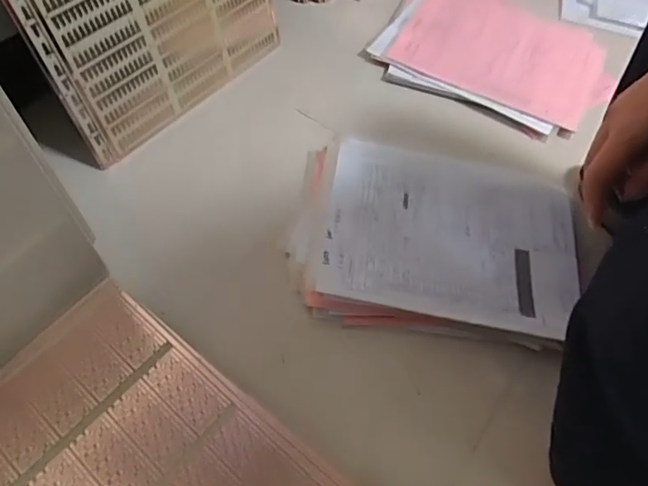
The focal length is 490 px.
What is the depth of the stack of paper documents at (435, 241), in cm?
59.4
